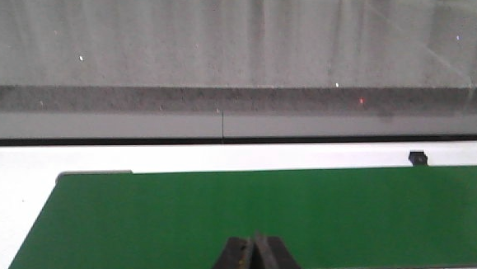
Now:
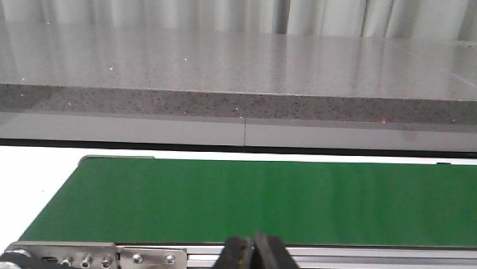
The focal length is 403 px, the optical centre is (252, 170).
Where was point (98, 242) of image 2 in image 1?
out of view
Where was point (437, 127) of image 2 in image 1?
[411, 113]
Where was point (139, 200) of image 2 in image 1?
[118, 225]
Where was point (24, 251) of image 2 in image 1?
out of view
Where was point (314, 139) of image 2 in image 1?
[291, 128]
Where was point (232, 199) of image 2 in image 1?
[210, 219]
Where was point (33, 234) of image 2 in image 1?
out of view
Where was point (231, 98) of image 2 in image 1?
[206, 92]
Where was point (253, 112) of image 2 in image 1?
[229, 105]
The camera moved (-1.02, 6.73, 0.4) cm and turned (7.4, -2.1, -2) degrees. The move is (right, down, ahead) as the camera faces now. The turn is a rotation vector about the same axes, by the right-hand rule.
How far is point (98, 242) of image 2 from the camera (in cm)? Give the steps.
In image 1: out of view, so can't triangulate
Depth by eye ≈ 30.6 cm
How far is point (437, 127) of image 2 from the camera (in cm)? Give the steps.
In image 1: (411, 113)
Lens distortion: small
With the camera's turn undone = (411, 113) rotated by (-7.4, 2.1, 2) degrees = (428, 171)
Parallax in y = 171 - 127 = 44 px
Pixels from centre = 171 - 170 = 1 px
Depth = (focal length * move down - pixels from centre * move ahead) / parallax = (403 * 6.73 - 1 * 0.4) / 44 = (2712.19 - 0.4) / 44 = 2711.79 / 44 = 61.6 cm
